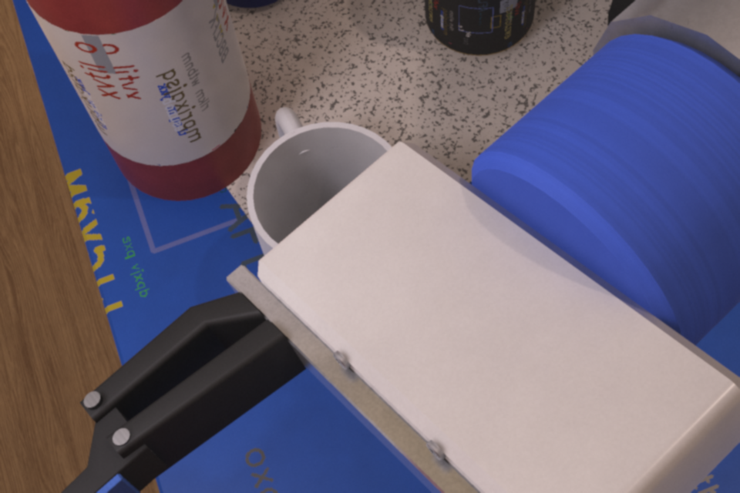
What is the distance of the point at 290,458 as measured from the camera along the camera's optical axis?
549 mm

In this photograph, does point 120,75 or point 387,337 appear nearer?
point 387,337

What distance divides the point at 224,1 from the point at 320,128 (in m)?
0.084

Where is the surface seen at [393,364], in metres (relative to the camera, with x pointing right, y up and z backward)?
(0.005, -0.027, -0.249)

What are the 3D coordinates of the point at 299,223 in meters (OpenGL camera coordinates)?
(-0.038, 0.012, -0.580)

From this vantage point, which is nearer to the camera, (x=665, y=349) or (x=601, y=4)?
(x=665, y=349)

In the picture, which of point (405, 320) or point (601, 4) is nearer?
point (405, 320)

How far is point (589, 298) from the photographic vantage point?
0.804ft

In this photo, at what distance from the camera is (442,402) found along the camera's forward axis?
240 mm

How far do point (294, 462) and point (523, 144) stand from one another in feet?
1.093

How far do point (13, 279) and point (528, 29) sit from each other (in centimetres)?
119.0

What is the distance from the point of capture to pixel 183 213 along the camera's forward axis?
0.615 meters

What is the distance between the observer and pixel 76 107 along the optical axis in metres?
0.652

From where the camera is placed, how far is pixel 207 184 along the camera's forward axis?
1.996 ft

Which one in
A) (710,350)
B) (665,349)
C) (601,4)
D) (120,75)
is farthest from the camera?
(601,4)

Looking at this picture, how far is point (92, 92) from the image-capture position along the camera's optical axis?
1.736 ft

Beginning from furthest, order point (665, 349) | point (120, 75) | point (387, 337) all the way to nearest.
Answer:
point (120, 75)
point (387, 337)
point (665, 349)

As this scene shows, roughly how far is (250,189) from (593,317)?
0.923ft

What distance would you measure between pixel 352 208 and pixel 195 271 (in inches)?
13.12

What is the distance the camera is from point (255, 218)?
493 millimetres

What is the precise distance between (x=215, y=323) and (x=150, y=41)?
248mm

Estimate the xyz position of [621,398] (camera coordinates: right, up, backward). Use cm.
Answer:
(5.3, -3.2, -22.9)

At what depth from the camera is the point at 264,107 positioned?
64.2 centimetres
